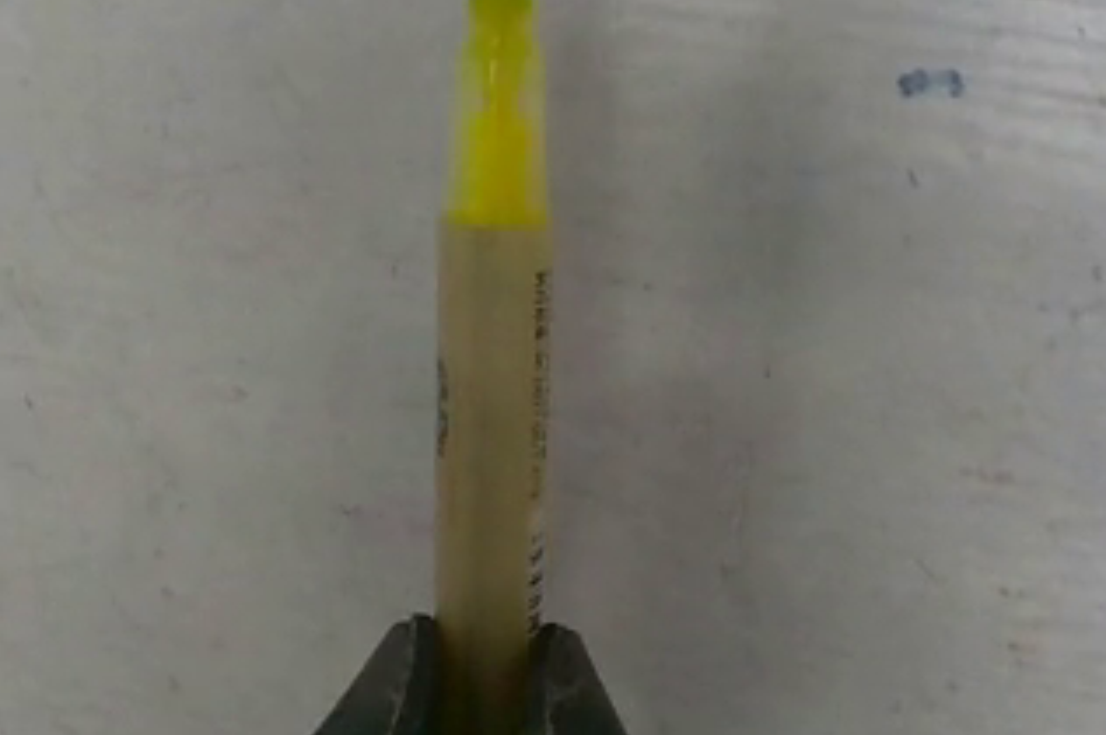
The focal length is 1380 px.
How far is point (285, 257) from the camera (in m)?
0.168
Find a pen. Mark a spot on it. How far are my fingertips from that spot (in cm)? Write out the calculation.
Where the fingertips would meet: pixel (489, 663), depth ≈ 14.9 cm
Pen: pixel (495, 243), depth ≈ 12.6 cm
Forward = object depth − fingertip depth = 12.6 − 14.9 = -2.3 cm
Right of the fingertips ≈ 0.2 cm
Down from the fingertips ≈ -4.1 cm
Total distance = √(forward² + right² + down²) = √((-2.3)² + 0.2² + (-4.1)²) = 4.7 cm
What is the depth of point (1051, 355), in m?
0.155
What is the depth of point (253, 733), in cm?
18.8
